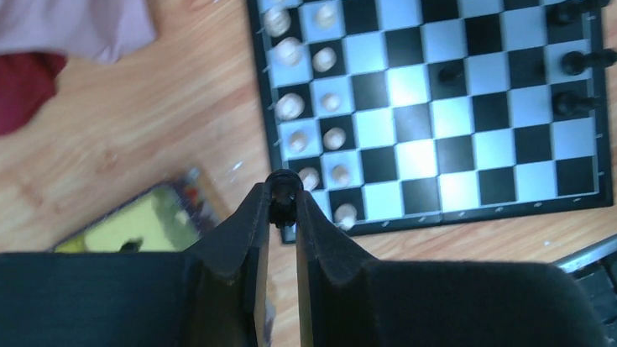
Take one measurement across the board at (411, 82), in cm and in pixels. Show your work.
Real size: about 28.2 cm
Edge pixels: (259, 91), (604, 71)
Apparent size = sqrt((604 - 259)^2 + (91 - 71)^2) = 346 px
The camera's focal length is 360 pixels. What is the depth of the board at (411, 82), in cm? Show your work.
Depth = focal length * real size / apparent size = 360 * 28.2 / 346 = 29.3 cm
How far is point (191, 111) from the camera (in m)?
0.334
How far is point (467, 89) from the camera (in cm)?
29.8
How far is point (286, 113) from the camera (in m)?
0.310
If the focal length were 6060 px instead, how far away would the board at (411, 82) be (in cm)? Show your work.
Depth = focal length * real size / apparent size = 6060 * 28.2 / 346 = 493.9 cm
